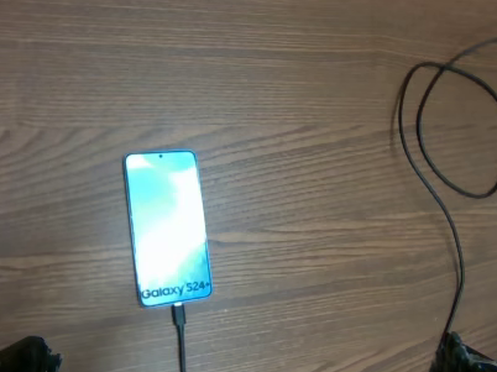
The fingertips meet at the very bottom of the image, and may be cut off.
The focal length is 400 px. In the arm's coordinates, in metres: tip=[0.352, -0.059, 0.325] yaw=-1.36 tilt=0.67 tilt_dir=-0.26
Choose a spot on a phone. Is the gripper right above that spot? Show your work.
Phone: at (161, 173)
Where the gripper would land: (135, 291)
Offset right in the picture ≈ 0.020 m
Offset up in the picture ≈ 0.119 m
Picture right, in the arm's axes = (cos(yaw), sin(yaw)) = (cos(-1.36), sin(-1.36)) = (0.209, -0.978)
Picture up, in the arm's axes = (-sin(yaw), cos(yaw)) = (0.978, 0.209)
Move = offset right × picture right + offset up × picture up = 0.020 × (0.209, -0.978) + 0.119 × (0.978, 0.209) = (0.121, 0.005) m
New position = tip + move = (0.352, -0.059) + (0.121, 0.005) = (0.473, -0.054) m
Length of the move = √(0.121² + 0.005²) = 0.121 m
Lined up (within 0.02 m)? 0.121 ≥ 0.02, so no
